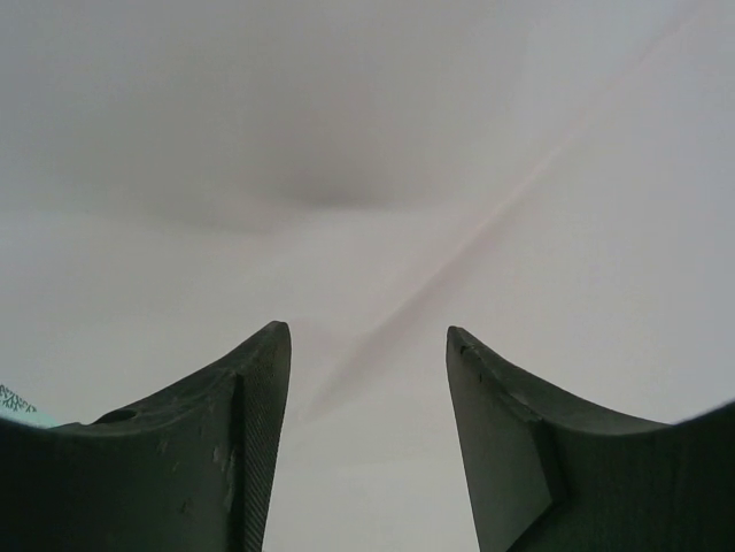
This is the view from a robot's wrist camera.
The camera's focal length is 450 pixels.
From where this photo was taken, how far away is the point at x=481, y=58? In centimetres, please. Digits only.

19.9

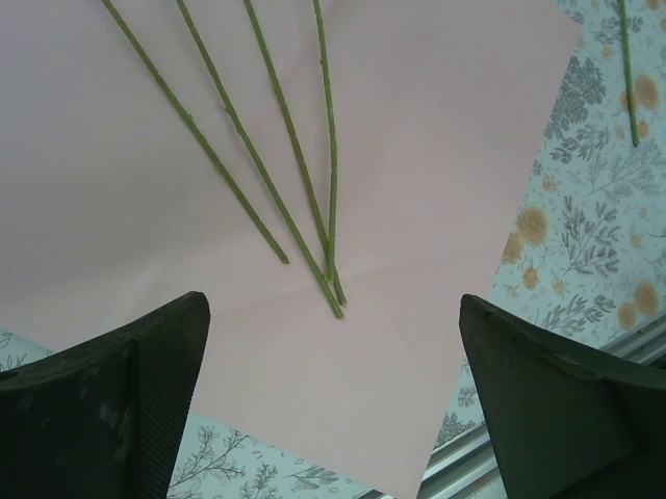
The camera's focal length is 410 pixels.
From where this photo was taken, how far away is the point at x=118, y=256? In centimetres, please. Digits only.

28.0

